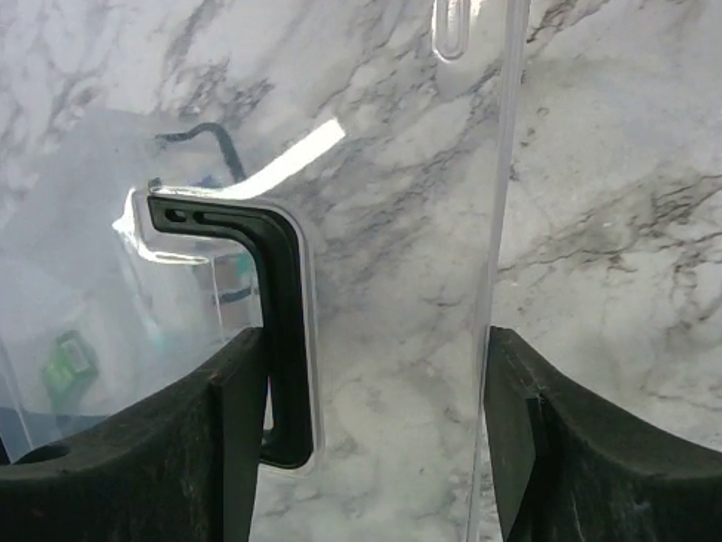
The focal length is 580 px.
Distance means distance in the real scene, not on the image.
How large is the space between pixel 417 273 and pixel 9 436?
22.5 centimetres

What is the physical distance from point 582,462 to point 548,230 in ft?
0.823

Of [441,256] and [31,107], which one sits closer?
[441,256]

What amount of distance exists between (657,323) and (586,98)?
11.8cm

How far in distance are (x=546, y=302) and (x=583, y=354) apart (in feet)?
0.109

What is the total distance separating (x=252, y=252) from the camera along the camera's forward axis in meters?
0.137

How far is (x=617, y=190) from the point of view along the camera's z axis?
281 millimetres

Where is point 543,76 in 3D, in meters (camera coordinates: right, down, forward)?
(0.096, -0.103, 0.300)

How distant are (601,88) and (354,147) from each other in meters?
0.162

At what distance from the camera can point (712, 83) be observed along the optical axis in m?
0.250

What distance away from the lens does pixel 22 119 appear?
68.0 centimetres

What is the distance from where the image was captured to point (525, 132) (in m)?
0.308

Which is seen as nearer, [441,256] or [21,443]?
[21,443]

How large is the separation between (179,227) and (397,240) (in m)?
0.239

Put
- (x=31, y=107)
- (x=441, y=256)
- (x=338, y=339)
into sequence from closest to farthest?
(x=441, y=256) < (x=338, y=339) < (x=31, y=107)

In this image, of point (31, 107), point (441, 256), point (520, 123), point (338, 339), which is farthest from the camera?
point (31, 107)

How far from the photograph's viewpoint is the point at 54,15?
2.026 feet

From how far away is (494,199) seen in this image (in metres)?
0.330

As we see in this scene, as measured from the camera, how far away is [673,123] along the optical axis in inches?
10.31

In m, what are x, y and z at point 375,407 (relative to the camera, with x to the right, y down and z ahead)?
(0.010, 0.092, 0.393)

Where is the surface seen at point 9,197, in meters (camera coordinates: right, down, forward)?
(-0.421, -0.088, 0.727)

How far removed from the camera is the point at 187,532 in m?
0.086
